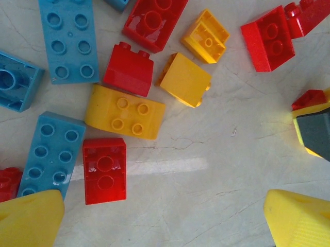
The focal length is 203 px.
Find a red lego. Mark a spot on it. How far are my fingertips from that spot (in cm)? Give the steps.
Where the fingertips would meet: pixel (163, 200), depth ~ 9.3 cm
Red lego: pixel (104, 170), depth ~ 15.6 cm
Forward = object depth - fingertip depth = 15.6 - 9.3 = 6.3 cm
Right of the fingertips ~ -4.5 cm
Down from the fingertips ~ 0.1 cm
Total distance = sqrt(forward**2 + right**2 + down**2) = sqrt(6.3**2 + (-4.5)**2 + 0.1**2) = 7.7 cm
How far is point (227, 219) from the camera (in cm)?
23.9
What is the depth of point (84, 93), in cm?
16.0
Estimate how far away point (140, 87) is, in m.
0.142
